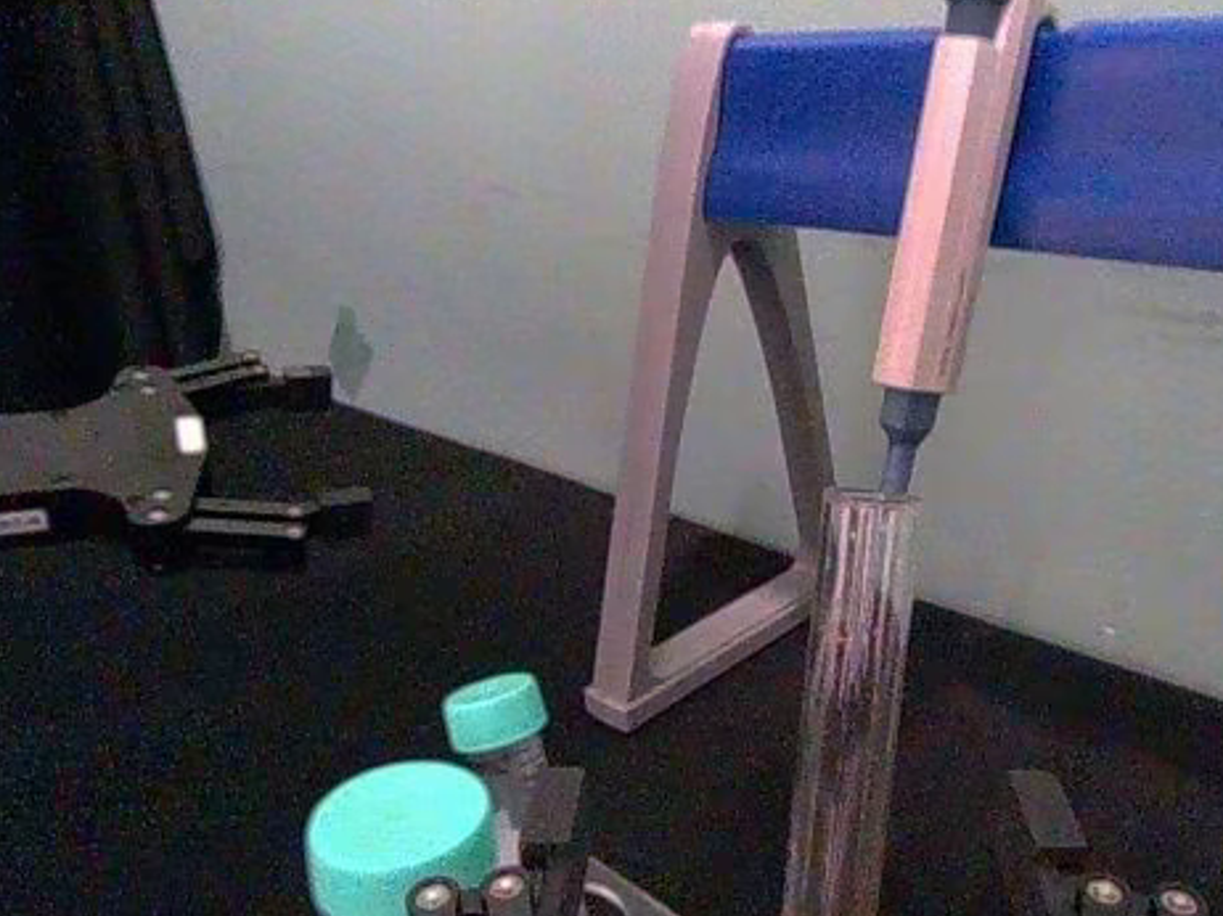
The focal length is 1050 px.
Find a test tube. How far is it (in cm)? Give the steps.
Pixel: (864, 602)
Opposite edges: (799, 748), (894, 758)
Apparent span = √((894 − 799)² + (758 − 748)²) = 96 px
Real span ≈ 1.7 cm
Depth = focal length × real span / apparent span = 1050 × 1.7 / 96 = 18.6 cm
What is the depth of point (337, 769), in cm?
40.3
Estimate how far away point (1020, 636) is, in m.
0.489
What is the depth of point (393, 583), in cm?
54.9
